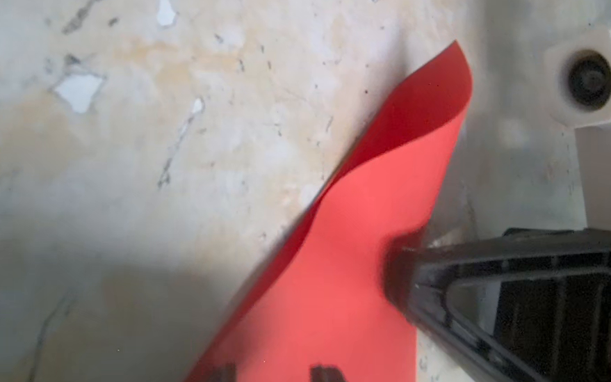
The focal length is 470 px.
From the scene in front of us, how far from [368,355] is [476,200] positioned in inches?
3.74

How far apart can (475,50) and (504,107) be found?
0.140ft

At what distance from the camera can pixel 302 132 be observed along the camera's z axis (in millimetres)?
121

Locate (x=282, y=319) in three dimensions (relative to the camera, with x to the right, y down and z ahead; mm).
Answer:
(-6, 28, 117)

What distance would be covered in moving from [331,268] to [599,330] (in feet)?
0.30

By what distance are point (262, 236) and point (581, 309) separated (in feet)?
0.37

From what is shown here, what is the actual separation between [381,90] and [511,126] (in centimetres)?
12.8

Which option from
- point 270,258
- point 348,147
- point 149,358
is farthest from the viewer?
point 348,147

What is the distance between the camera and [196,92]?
9.5cm

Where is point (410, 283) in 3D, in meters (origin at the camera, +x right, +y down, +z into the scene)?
(0.031, 0.025, 0.147)

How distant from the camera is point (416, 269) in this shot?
14.7cm

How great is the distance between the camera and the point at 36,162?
7.3 centimetres

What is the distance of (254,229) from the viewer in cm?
11.0

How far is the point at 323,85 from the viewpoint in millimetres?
127

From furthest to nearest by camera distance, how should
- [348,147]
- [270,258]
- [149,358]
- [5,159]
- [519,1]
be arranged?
1. [519,1]
2. [348,147]
3. [270,258]
4. [149,358]
5. [5,159]

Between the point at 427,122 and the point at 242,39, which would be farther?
the point at 427,122

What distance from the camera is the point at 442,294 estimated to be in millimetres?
150

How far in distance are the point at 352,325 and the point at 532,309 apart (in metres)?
0.07

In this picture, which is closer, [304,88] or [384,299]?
[304,88]

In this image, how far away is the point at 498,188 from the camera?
23.1cm

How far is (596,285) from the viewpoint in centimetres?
15.6

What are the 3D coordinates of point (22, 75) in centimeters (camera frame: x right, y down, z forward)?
(-4.5, -1.7, 7.0)

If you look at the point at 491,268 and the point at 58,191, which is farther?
the point at 491,268
